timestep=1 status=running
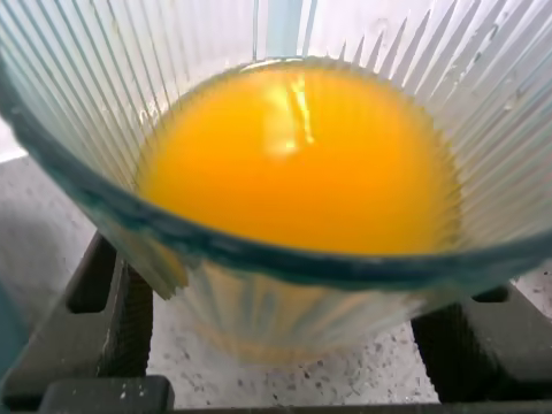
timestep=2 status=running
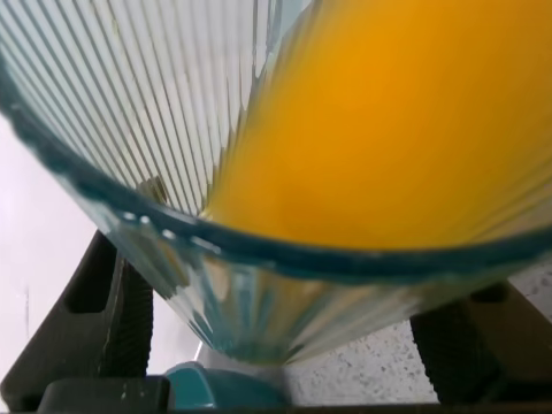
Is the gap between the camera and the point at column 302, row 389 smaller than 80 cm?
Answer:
yes
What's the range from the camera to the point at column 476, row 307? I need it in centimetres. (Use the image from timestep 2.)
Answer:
around 7.4 cm
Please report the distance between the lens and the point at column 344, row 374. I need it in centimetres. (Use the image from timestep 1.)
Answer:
around 18.7 cm
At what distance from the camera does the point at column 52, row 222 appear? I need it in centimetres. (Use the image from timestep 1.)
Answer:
around 25.7 cm
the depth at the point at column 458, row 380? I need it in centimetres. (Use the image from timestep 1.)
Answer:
around 8.0 cm
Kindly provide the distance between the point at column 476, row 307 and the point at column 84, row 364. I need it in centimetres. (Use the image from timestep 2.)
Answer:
around 7.4 cm
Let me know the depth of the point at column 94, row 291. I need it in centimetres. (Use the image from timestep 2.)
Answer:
around 7.7 cm
